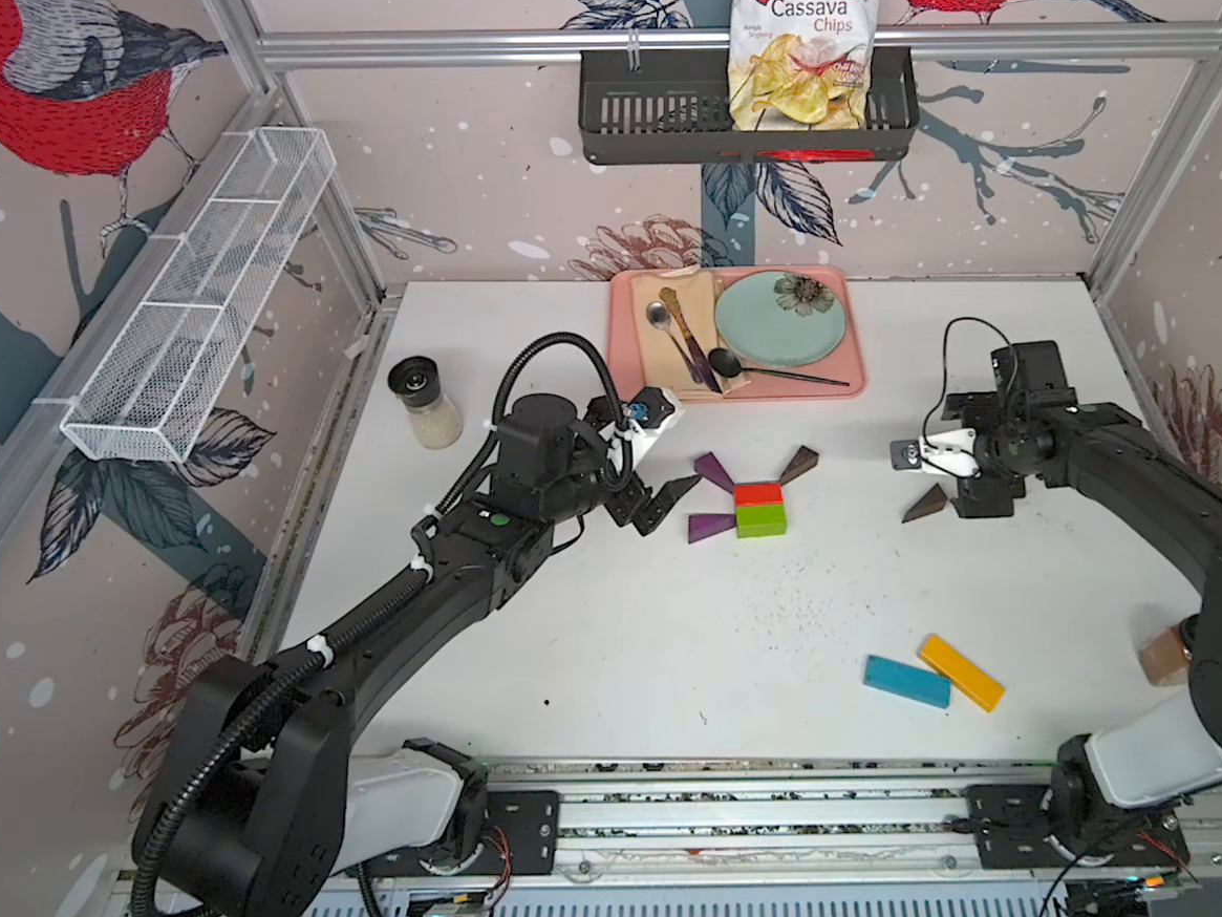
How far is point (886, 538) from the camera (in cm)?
95.9
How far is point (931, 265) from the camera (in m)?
1.257
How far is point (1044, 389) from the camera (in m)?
0.727
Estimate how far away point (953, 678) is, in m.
0.832
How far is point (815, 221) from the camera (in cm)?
120.1
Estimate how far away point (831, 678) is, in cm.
84.8
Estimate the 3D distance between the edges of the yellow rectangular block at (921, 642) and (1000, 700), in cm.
9.6
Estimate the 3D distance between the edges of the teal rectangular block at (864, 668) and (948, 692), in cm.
9.0
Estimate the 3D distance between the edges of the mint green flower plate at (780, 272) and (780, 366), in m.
0.177
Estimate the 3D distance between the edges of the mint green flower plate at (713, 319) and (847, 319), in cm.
20.3
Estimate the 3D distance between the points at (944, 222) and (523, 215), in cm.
65.6
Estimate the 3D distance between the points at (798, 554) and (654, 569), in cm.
17.9
